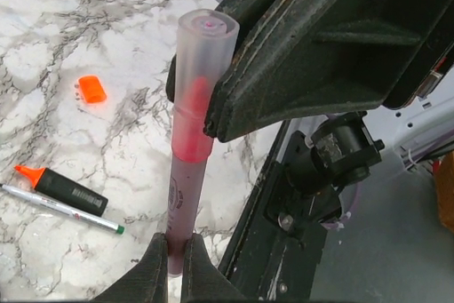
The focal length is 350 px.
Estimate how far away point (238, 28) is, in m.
0.084
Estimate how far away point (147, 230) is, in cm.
40.8
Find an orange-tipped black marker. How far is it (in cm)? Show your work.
Position in the image: (52, 184)
Opposite edges: (15, 167), (104, 207)
Apparent size = √((104 − 15)² + (207 − 167)²) = 98 px
Real size ≈ 9.9 cm
Distance = focal length × real size ÷ apparent size = 350 × 9.9 ÷ 98 = 35.4 cm
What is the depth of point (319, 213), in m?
0.555
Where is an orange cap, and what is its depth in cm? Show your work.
Position in the image: (93, 94)
Opposite edges: (85, 77), (98, 102)
Apparent size = √((98 − 85)² + (102 − 77)²) = 28 px
Real size ≈ 3.6 cm
Distance = focal length × real size ÷ apparent size = 350 × 3.6 ÷ 28 = 45.0 cm
